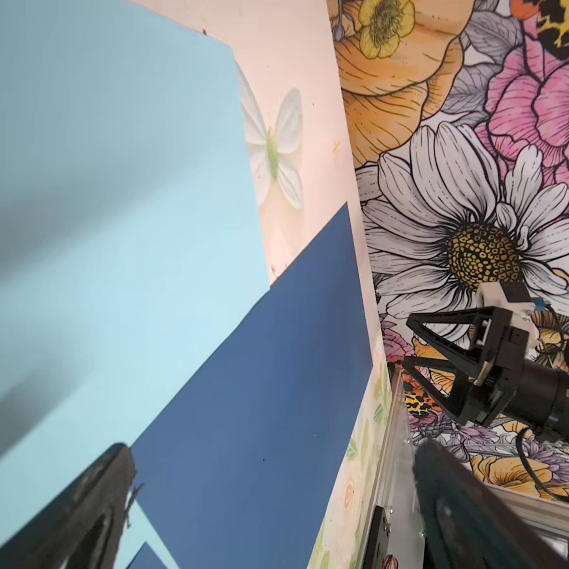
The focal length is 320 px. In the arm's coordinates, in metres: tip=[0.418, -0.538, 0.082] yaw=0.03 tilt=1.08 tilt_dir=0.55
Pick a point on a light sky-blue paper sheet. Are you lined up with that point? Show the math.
Light sky-blue paper sheet: pixel (2, 225)
Going straight down, the gripper lands at: (138, 412)
Error right in the picture ~ -0.043 m
Error up in the picture ~ 0.065 m
Picture right, in the arm's axes = (cos(yaw), sin(yaw)) = (cos(0.03), sin(0.03)) = (1.000, 0.030)
Picture up, in the arm's axes = (-sin(yaw), cos(yaw)) = (-0.030, 1.000)
Move = error right * picture right + error up * picture up = -0.043 * (1.000, 0.030) + 0.065 * (-0.030, 1.000) = (-0.045, 0.064) m
New position = tip + move = (0.418, -0.538) + (-0.045, 0.064) = (0.373, -0.474) m
Length of the move = sqrt((-0.045)**2 + 0.064**2) = 0.078 m
Lined up (within 0.02 m)? 0.078 >= 0.02, so no
